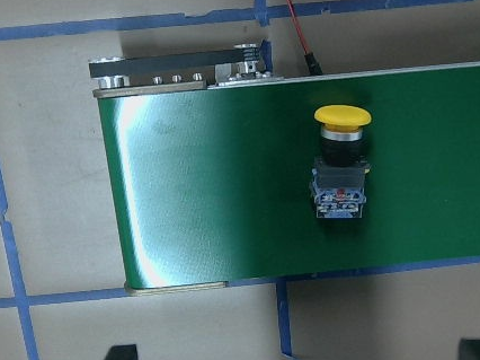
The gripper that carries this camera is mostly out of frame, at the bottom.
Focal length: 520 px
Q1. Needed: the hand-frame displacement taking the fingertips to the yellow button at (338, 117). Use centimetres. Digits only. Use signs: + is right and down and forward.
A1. [4.4, -6.7, 20.5]

